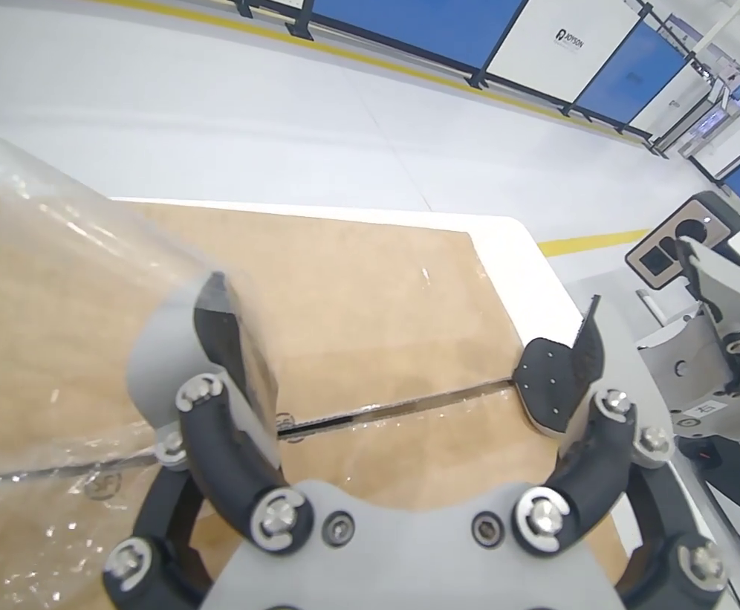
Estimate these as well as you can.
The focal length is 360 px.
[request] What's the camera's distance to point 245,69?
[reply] Roughly 163.2 cm.
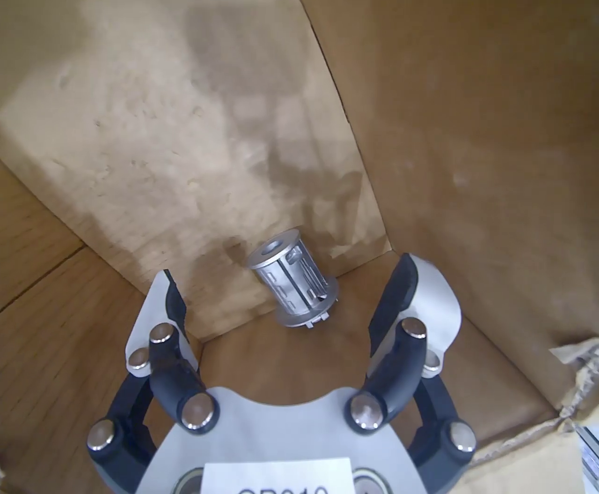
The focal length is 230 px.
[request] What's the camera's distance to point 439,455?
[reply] Roughly 6.4 cm.
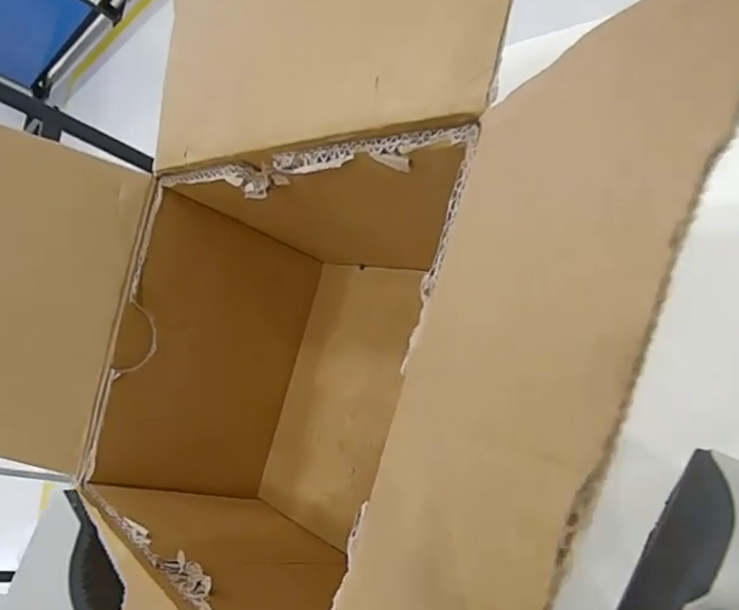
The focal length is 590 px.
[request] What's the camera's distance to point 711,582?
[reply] Roughly 6.8 cm.
